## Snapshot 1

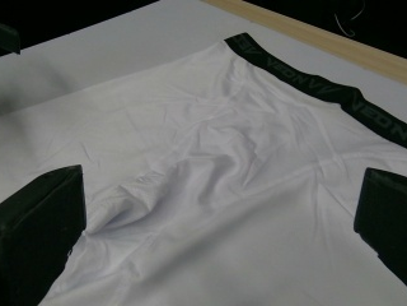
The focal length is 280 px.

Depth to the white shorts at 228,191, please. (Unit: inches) 9.6 inches
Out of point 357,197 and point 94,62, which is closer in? point 357,197
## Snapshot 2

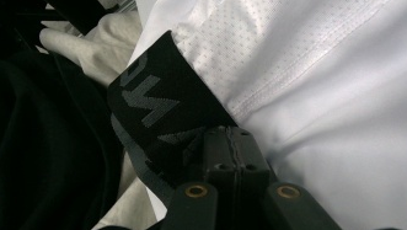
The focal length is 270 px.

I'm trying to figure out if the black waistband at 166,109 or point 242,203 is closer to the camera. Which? point 242,203
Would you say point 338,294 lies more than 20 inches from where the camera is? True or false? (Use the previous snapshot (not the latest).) false
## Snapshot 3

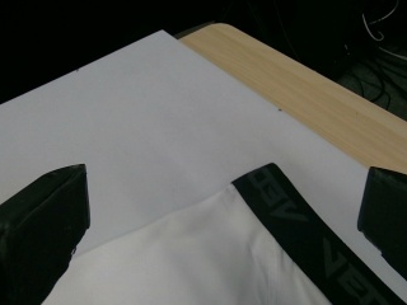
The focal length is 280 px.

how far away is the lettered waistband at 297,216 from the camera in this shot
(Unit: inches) 7.7 inches
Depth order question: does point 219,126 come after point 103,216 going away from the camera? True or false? true
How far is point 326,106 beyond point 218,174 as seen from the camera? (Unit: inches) 2.8 inches
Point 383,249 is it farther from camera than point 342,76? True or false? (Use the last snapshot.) false
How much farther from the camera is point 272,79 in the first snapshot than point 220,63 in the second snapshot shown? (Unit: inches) 8.7 inches
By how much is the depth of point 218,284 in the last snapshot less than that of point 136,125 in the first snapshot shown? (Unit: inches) 5.3 inches
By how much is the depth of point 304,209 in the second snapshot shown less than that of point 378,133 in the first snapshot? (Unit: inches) 8.6 inches
